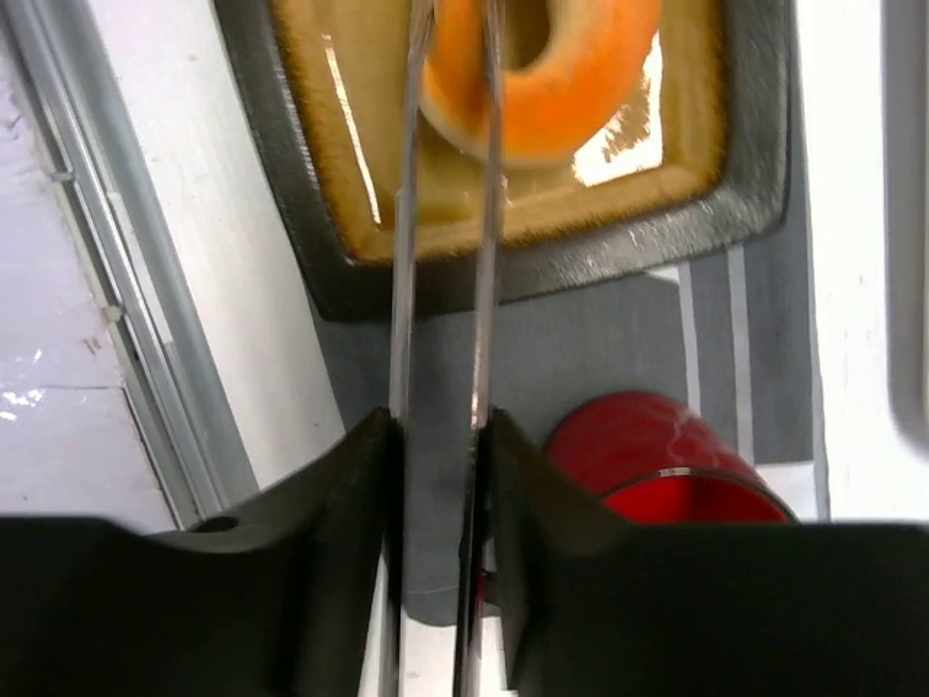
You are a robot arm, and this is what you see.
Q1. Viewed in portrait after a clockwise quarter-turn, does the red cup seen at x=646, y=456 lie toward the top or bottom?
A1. bottom

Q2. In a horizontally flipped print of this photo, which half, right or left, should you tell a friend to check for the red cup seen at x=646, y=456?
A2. left

